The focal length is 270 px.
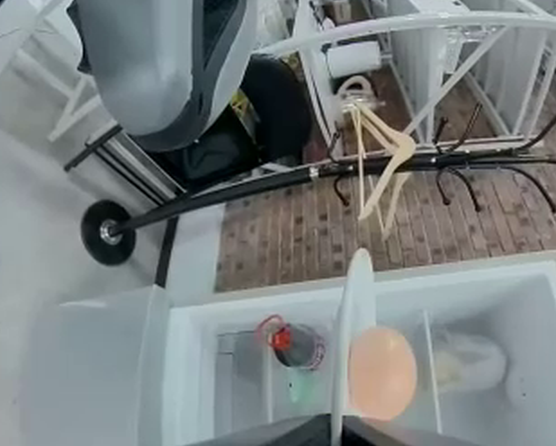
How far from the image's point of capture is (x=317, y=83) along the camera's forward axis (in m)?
1.112

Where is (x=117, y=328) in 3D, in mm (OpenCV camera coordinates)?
(-367, 214, 562)

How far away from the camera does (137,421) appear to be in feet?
1.384

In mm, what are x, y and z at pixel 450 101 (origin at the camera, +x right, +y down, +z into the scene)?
(964, -774, 1395)

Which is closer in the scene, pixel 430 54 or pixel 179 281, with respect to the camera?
pixel 430 54

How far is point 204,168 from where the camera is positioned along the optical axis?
1.302m

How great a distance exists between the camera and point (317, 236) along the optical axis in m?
1.237

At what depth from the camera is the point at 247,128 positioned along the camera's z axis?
1.213 m

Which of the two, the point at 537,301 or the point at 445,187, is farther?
the point at 445,187

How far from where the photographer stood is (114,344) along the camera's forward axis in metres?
0.542

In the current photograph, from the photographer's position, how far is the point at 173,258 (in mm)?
1476

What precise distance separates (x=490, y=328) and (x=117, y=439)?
916mm

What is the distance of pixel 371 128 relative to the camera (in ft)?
2.767

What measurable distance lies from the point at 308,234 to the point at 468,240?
71.0 cm

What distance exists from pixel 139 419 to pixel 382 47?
7.160 ft

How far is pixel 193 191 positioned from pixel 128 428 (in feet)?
3.227

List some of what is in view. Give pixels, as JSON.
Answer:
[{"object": "plate", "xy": [355, 347]}, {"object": "egg", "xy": [384, 373]}]

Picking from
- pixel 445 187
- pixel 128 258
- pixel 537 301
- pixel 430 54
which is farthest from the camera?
pixel 128 258
